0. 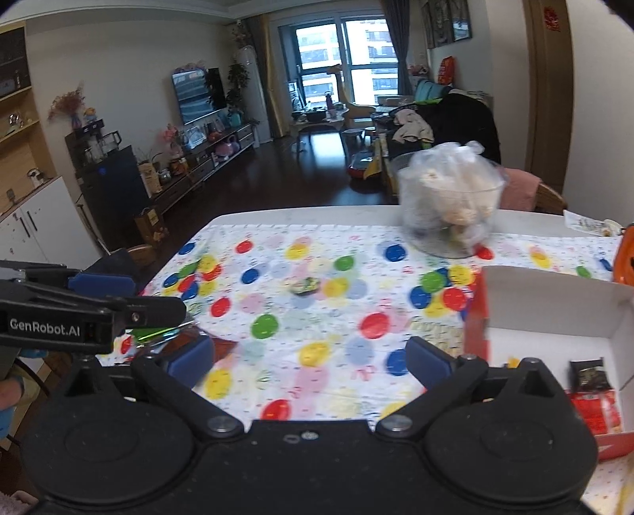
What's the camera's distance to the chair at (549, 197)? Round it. It's about 2 feet away.
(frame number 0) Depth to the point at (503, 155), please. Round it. 6 feet from the camera.
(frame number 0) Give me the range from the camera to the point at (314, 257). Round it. The camera is 2 feet from the point at (314, 257).
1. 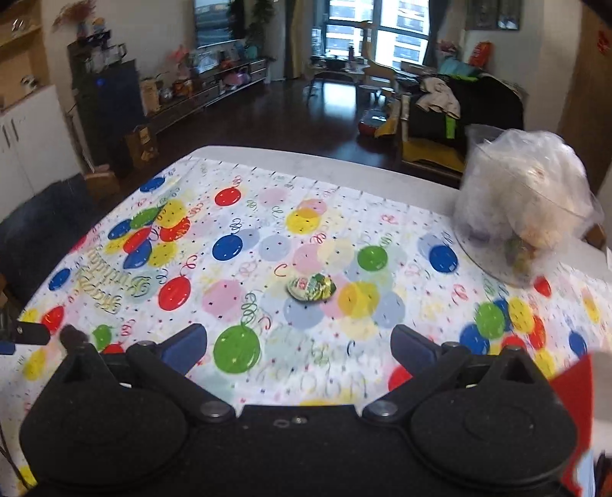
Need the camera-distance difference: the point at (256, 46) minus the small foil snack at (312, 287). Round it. Approximately 10 feet.
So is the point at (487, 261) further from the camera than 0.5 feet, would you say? Yes
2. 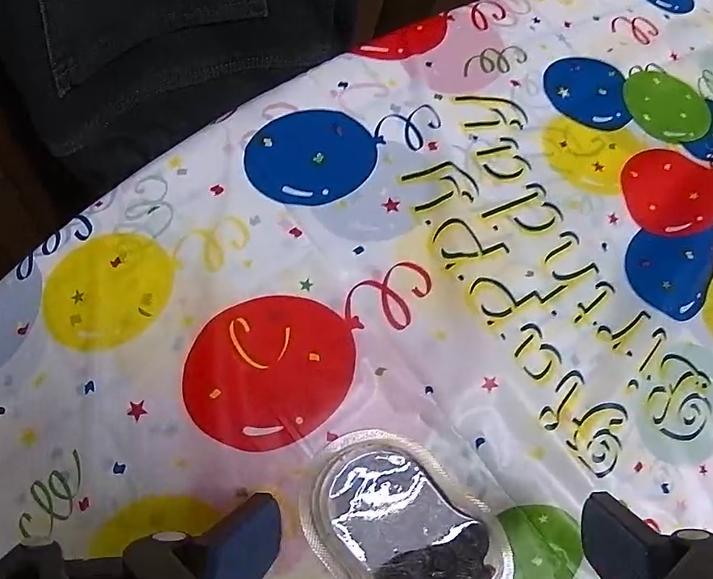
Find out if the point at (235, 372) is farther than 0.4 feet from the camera Yes
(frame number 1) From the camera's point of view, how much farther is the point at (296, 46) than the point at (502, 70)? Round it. Estimated 7 feet.
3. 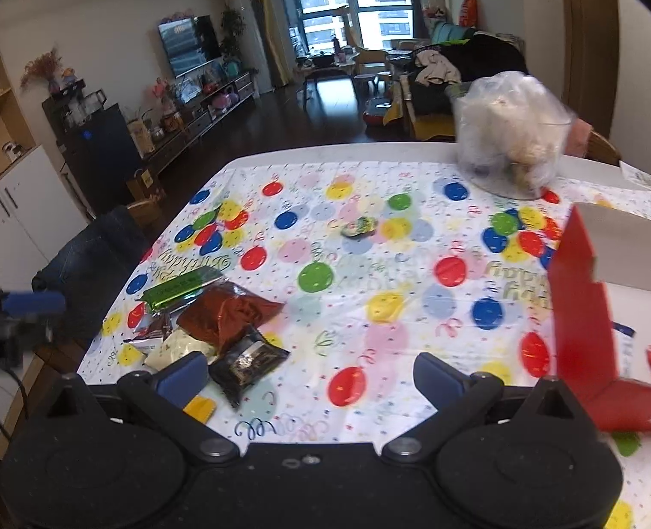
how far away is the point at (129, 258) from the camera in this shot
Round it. Maybe 2 feet.
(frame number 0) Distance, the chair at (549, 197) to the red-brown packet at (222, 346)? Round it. Just about 3 feet.
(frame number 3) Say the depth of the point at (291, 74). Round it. Roughly 14 feet from the viewpoint.
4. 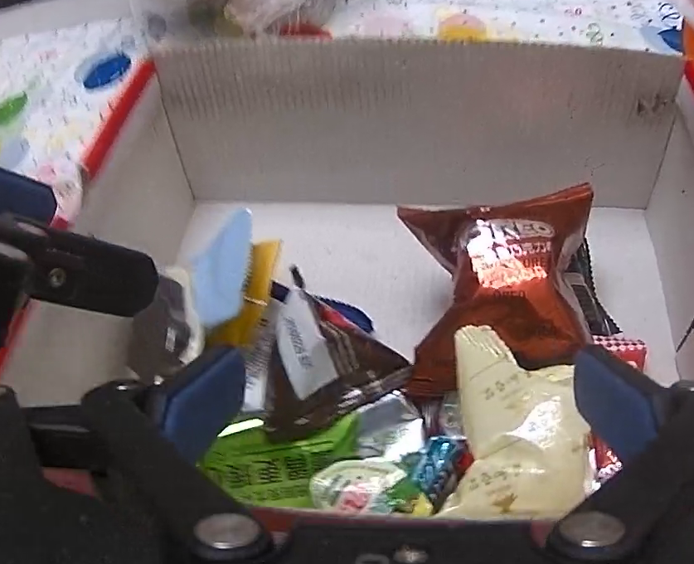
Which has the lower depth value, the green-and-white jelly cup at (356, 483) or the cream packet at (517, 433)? The cream packet is nearer.
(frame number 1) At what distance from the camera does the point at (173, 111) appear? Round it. Estimated at 7 feet.
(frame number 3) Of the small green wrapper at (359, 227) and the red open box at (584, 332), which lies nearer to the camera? Should be the red open box.
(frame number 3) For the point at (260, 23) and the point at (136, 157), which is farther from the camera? The point at (260, 23) is farther.
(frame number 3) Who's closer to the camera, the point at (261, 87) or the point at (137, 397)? It's the point at (137, 397).
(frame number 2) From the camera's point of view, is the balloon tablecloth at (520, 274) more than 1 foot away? No
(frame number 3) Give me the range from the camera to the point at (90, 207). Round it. Its depth is about 6 feet.
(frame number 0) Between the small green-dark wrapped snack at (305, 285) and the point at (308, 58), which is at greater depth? The point at (308, 58) is farther.
